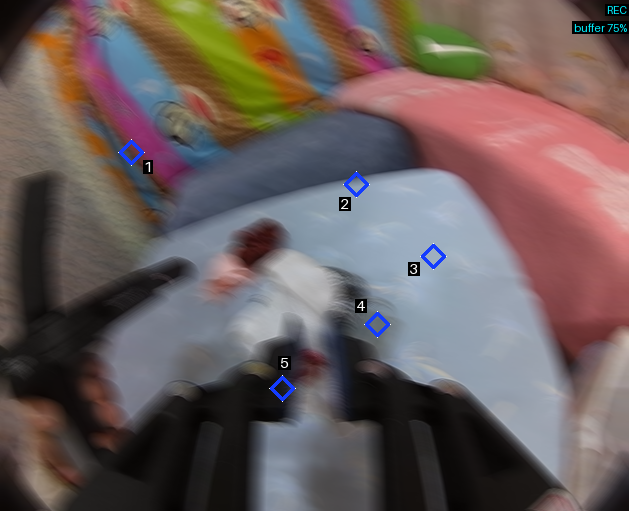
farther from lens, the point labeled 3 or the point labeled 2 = the point labeled 2
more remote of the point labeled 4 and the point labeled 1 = the point labeled 1
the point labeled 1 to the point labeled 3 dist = 93.1 cm
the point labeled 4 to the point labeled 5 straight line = 16.5 cm
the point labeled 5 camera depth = 6.9 cm
